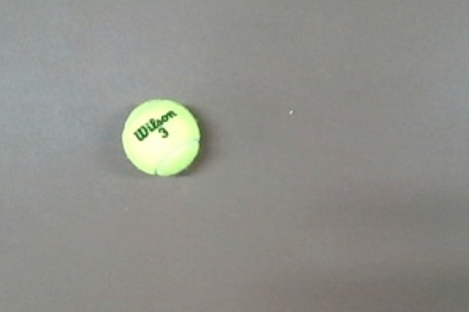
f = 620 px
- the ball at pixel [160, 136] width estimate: 6.6 cm
